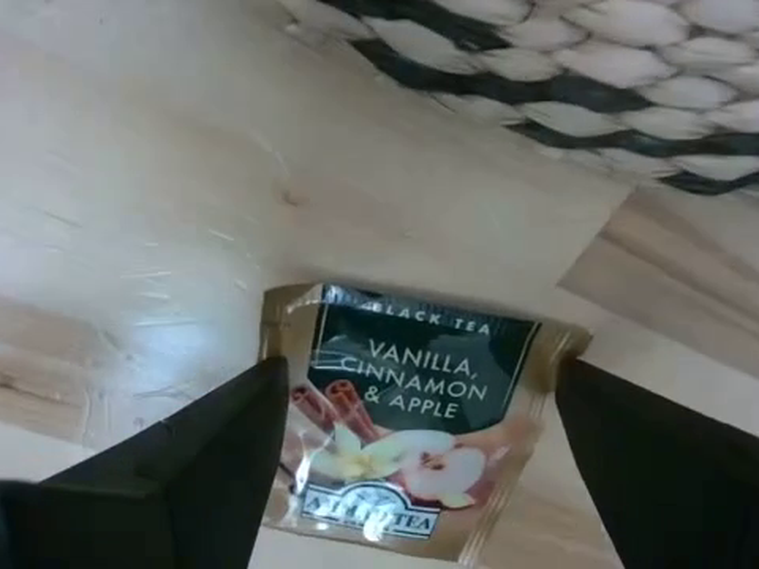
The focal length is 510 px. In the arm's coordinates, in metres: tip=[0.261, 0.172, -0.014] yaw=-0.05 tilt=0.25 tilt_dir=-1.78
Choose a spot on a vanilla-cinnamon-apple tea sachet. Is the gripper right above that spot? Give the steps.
Vanilla-cinnamon-apple tea sachet: at (413, 414)
Where the gripper would land: (424, 375)
Error right in the picture ≈ -0.002 m
Error up in the picture ≈ -0.007 m
Picture right, in the arm's axes = (cos(yaw), sin(yaw)) = (cos(-0.05), sin(-0.05)) = (0.999, -0.050)
Picture up, in the arm's axes = (-sin(yaw), cos(yaw)) = (0.050, 0.999)
Move = error right × picture right + error up × picture up = -0.002 × (0.999, -0.050) + (-0.007) × (0.050, 0.999) = (-0.002, -0.007) m
Goal = tip + move = (0.261, 0.172) + (-0.002, -0.007) = (0.259, 0.165) m
Distance to move = √((-0.002)² + (-0.007)²) = 0.007 m
Lined up (within 0.02 m)? 0.007 < 0.02, so yes
